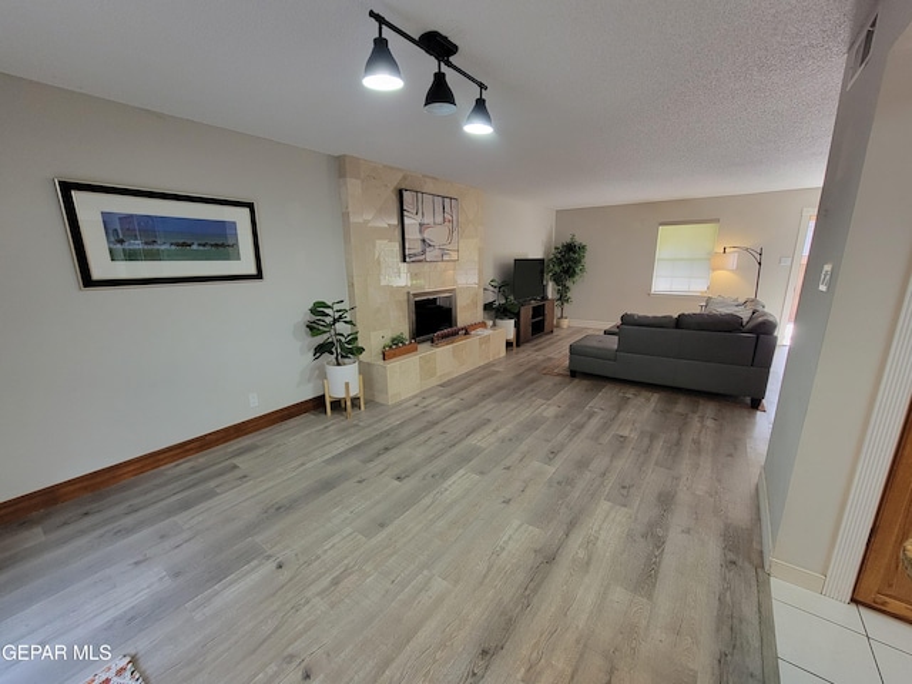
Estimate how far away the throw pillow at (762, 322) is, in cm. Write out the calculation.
Opposite edges: (743, 327), (777, 327)
Real size ≈ 32.3 cm
Size in pixels = 777 − 743 = 34 px
Focal length ≈ 360 px
Distance from the camera = focal length × real size / size in pixels = 360 × 32.3 / 34 = 342.0 cm
